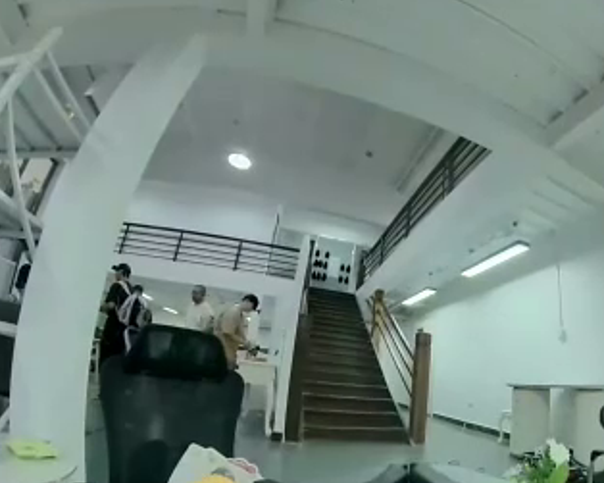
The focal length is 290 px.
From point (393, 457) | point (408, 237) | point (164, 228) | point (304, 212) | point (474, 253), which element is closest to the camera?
point (393, 457)

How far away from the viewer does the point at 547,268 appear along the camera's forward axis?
2586 mm

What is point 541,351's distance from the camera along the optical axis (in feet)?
7.60

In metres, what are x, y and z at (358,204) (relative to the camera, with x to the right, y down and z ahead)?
(1.392, -0.956, 7.538)

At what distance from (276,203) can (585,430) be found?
794.0 cm

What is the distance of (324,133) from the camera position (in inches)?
250.24

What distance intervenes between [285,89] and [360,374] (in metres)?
5.03

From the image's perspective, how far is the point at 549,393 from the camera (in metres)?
1.84

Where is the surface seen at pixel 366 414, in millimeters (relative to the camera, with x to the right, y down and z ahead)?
(646, 2001, 2948)

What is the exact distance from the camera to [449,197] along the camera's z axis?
3145 mm

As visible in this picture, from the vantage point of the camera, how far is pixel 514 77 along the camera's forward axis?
153.4cm

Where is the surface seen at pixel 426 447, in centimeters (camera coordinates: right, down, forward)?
(114.5, 208.8, 227.2)

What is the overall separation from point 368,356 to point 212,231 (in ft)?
16.65

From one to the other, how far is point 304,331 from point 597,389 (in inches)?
112.45

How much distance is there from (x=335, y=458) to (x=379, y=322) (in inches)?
121.74

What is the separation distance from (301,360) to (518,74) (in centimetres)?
301.7

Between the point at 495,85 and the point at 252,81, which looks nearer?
the point at 495,85

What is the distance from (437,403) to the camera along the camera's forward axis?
13.564 feet

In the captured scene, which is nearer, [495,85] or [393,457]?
[495,85]

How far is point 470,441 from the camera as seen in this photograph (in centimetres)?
238.5

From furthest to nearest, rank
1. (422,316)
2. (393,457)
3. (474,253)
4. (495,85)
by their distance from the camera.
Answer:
(422,316) → (474,253) → (393,457) → (495,85)

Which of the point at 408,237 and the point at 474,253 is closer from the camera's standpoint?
the point at 474,253

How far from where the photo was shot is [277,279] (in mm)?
7044
